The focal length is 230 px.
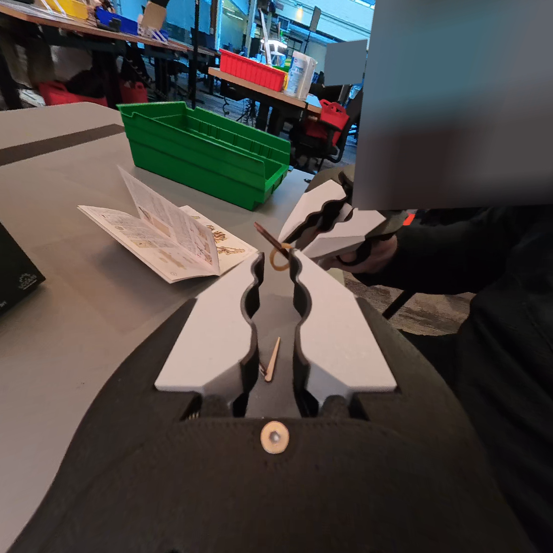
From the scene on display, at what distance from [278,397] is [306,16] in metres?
7.43

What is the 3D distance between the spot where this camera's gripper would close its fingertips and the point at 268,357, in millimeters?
143

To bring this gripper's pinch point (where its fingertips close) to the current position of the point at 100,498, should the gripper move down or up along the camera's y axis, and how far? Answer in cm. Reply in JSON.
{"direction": "down", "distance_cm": 5.5}

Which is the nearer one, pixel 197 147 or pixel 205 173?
pixel 197 147

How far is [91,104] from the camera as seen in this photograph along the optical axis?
67.6 centimetres

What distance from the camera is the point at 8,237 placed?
20.2cm

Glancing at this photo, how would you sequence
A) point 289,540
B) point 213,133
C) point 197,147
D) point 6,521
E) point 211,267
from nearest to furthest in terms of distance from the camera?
point 289,540
point 6,521
point 211,267
point 197,147
point 213,133

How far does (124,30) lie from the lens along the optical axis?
7.515 ft

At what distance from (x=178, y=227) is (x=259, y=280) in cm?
21.6

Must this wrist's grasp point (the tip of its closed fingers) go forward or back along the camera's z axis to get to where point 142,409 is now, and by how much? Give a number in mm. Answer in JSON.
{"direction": "back", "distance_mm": 94}

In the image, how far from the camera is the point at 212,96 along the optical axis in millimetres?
4831

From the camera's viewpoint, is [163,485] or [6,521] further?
[6,521]

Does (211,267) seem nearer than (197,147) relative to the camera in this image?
Yes

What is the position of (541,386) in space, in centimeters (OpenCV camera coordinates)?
(19.9, 8.3, 17.4)

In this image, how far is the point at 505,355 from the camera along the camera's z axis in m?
0.20

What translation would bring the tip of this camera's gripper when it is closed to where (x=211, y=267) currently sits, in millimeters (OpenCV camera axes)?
(-87, 4, 159)

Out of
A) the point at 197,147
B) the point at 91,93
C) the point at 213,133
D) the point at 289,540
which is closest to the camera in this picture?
the point at 289,540

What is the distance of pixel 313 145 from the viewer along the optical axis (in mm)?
2052

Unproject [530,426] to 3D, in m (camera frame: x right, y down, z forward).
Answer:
(0.181, 0.107, 0.166)

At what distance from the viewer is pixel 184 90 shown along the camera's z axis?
12.797 ft

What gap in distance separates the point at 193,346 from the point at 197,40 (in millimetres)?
4168

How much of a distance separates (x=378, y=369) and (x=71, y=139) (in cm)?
69.5

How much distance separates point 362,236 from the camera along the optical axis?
0.603 feet

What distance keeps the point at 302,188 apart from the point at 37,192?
0.53 m

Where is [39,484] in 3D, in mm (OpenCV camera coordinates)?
(-149, 130, 146)

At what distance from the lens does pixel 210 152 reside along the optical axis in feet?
1.34

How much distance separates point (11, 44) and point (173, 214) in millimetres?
2873
